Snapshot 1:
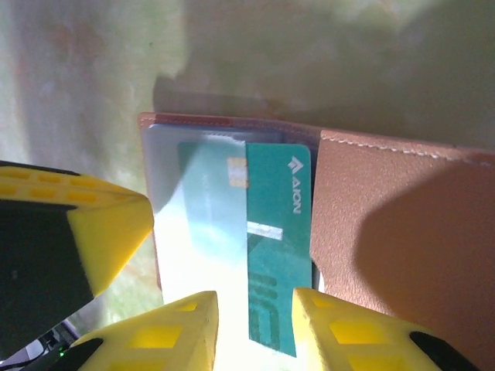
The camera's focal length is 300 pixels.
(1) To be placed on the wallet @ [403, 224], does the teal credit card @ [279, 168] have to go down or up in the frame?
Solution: down
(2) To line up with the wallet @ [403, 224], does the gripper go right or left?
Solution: right
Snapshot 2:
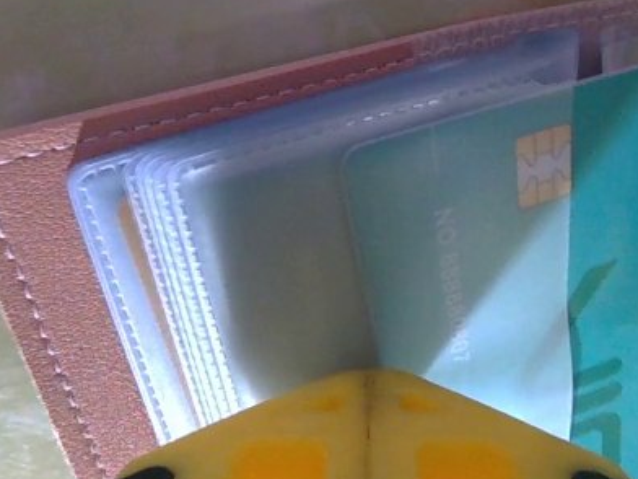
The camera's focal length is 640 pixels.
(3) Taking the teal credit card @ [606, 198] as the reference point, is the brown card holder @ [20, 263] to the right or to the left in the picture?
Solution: left
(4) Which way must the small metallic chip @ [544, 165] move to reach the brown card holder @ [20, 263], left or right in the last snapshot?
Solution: left
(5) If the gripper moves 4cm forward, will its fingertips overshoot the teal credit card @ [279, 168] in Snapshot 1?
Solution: yes
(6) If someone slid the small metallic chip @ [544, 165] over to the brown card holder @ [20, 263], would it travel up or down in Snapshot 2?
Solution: down
